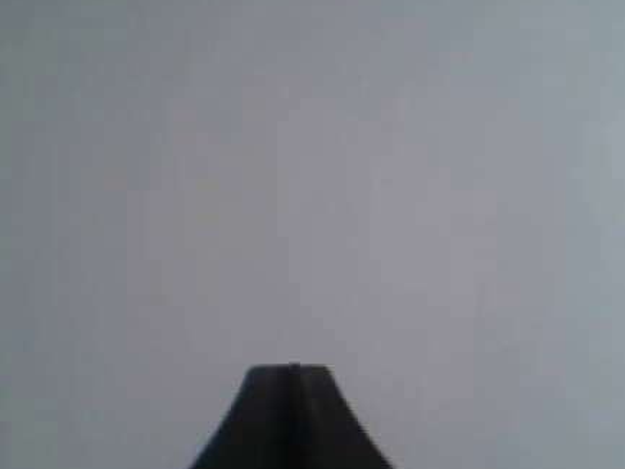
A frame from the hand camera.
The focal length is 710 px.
At what distance from the camera does pixel (247, 106) appear in inches? No need to be exact.
Roughly 16 inches from the viewpoint.
From where this photo was taken, how far away is pixel (461, 247) in inches? No need to be exact.
Maybe 16 inches.
i need the depth for pixel (123, 459)
Report lengths in inches. No need to be exact.
The camera is 16 inches from pixel (123, 459).
8 inches — is pixel (516, 410) closer than that to the camera? Return a boolean.
False
Give the depth of pixel (404, 205) relative to the camera. Report lengths in inches. No need to be exact.
I'd say 16 inches.
Please tell me the depth of pixel (230, 140) as seen from the camera. Report lengths in inches. No need to be exact.
That's 16 inches.
I'm checking: pixel (367, 241) further than 22 inches from the camera? Return a boolean.
False
